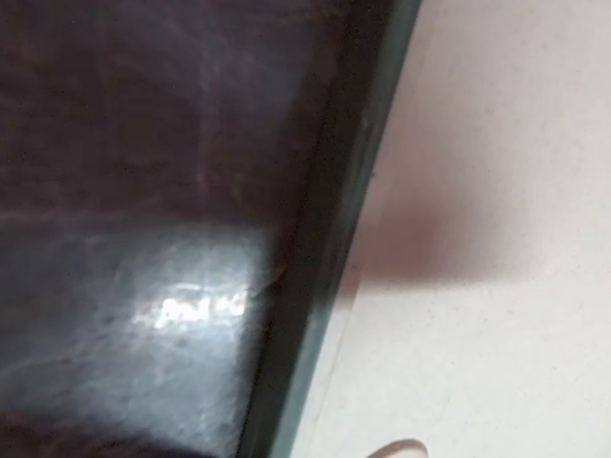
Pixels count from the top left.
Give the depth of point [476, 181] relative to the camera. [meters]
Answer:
roughly 0.091 m
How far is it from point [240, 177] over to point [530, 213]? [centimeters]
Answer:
roughly 6.5 cm
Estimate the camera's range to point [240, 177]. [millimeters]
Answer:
roughly 79 mm
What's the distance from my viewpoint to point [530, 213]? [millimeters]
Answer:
roughly 101 mm
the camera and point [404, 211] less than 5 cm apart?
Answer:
no
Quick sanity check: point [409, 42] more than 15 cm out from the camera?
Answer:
no
